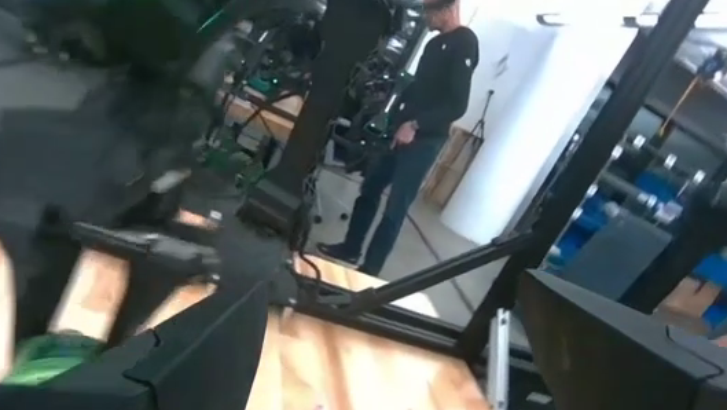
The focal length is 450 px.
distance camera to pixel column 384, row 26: 471 mm
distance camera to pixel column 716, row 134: 4813 mm
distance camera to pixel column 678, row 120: 4892 mm
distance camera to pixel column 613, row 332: 75 mm
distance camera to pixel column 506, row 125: 4396 mm
